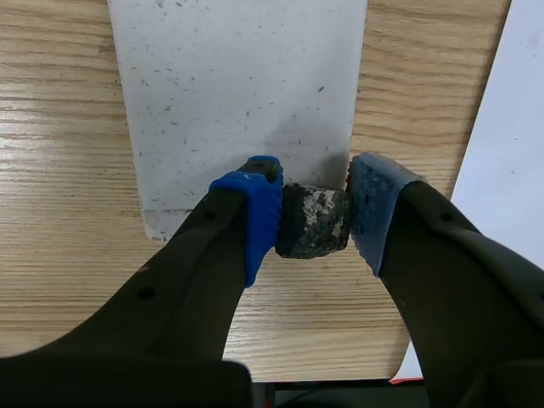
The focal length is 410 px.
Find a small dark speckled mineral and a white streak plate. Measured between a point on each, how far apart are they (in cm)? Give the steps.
Small dark speckled mineral: at (311, 220), depth ≈ 12.5 cm
White streak plate: at (236, 56), depth ≈ 9.7 cm
Offset across the image ≈ 4.7 cm
Depth offset = 12.5 - 9.7 = 2.8 cm
Total distance = sqrt(offset across the image^2 + depth offset^2) = sqrt(4.7^2 + 2.8^2) = 5.5 cm
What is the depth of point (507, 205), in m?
0.141
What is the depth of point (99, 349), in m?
0.064
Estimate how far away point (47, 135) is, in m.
0.118
